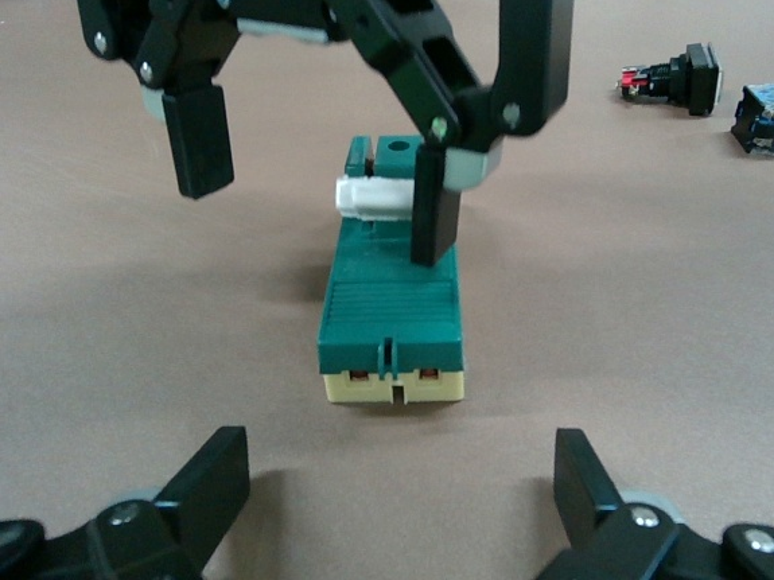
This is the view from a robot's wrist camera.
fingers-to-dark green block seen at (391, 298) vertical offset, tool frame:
5 centimetres up
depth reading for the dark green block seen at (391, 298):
16 centimetres
